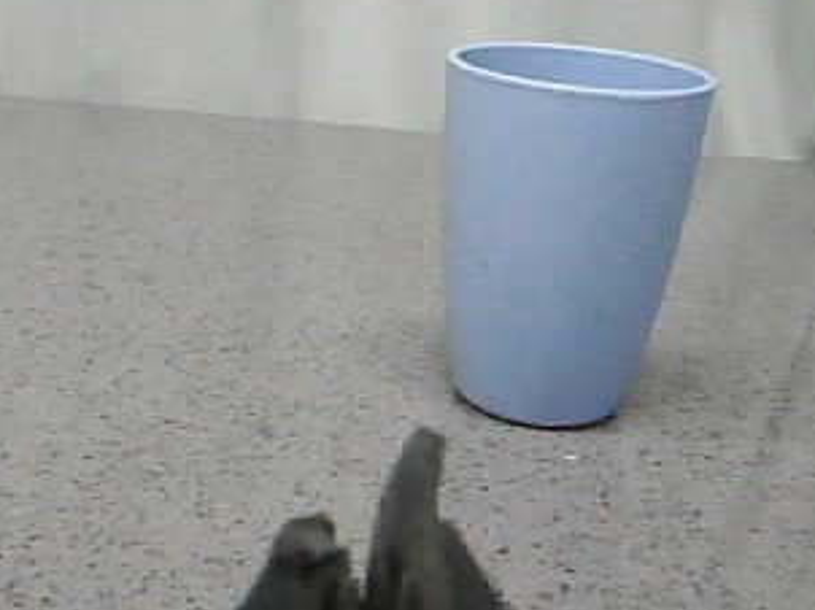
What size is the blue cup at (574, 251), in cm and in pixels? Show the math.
True size ≈ 12.1 cm
Edges: (569, 426), (581, 48)
Size in pixels = √((581 − 569)² + (426 − 48)²) = 378 px
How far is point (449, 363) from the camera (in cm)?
44.7
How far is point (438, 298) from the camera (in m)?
0.509
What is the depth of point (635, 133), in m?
0.356
